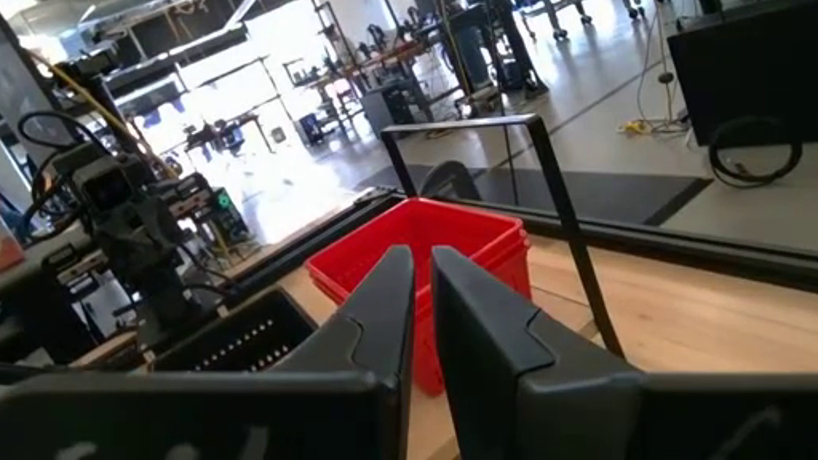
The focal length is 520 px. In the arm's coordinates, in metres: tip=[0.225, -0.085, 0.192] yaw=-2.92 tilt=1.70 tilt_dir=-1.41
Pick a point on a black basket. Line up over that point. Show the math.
Black basket: pixel (245, 341)
Spot straight below the gripper: below the picture
Offset right in the picture ≈ -0.173 m
Offset up in the picture ≈ 0.259 m
Picture right, in the arm's axes = (cos(yaw), sin(yaw)) = (cos(-2.92), sin(-2.92)) = (-0.976, -0.220)
Picture up, in the arm's axes = (-sin(yaw), cos(yaw)) = (0.220, -0.976)
Move = offset right × picture right + offset up × picture up = -0.173 × (-0.976, -0.220) + 0.259 × (0.220, -0.976) = (0.226, -0.215) m
Target = tip + move = (0.225, -0.085) + (0.226, -0.215) = (0.451, -0.300) m
Distance to move = √(0.226² + (-0.215)²) = 0.312 m
Lined up before moving (within 0.02 m)? 0.312 ≥ 0.02, so no
